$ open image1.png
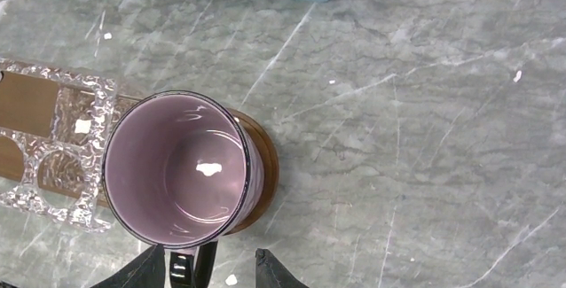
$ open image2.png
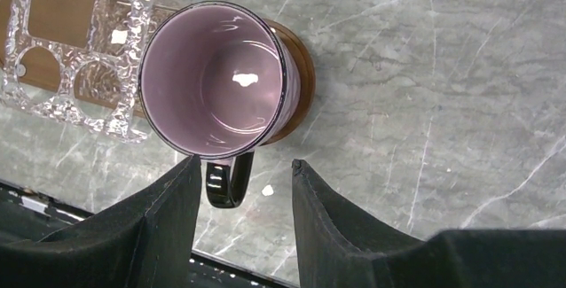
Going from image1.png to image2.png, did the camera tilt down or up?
Down
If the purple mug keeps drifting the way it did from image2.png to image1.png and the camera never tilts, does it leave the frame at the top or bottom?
Bottom
